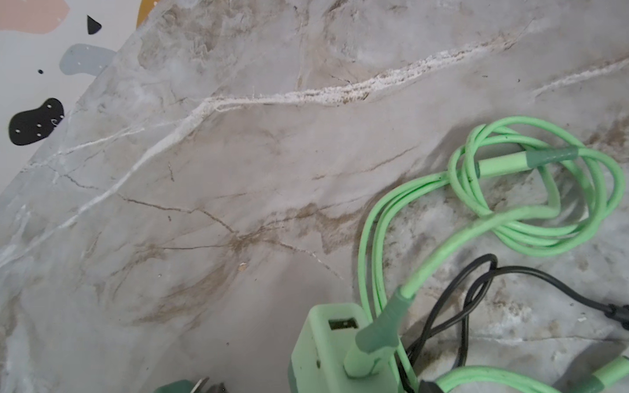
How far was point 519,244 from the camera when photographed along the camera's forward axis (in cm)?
13.0

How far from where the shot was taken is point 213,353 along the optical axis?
6.39 inches

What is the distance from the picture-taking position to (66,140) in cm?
25.4

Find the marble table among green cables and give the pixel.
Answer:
(539, 203)

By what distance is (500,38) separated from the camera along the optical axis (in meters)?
0.17

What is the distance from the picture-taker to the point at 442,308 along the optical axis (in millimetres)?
137

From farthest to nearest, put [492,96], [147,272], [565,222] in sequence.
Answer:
[147,272], [492,96], [565,222]

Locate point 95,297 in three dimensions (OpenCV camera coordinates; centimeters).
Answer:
(-14.7, 6.4, 19.8)

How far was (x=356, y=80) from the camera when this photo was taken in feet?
0.62

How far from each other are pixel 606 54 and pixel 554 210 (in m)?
0.08

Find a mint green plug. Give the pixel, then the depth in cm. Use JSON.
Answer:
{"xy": [332, 382], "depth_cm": 9.1}

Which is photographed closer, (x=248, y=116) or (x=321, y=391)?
(x=321, y=391)

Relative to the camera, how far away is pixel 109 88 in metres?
0.26

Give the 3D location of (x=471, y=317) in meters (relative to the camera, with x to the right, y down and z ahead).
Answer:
(0.074, 0.053, 0.131)

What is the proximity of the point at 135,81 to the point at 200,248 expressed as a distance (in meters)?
0.15

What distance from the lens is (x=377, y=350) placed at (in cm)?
8.5

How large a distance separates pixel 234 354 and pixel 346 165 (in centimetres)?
11.8

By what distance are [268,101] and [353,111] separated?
0.194 feet

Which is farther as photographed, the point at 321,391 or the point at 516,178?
the point at 516,178
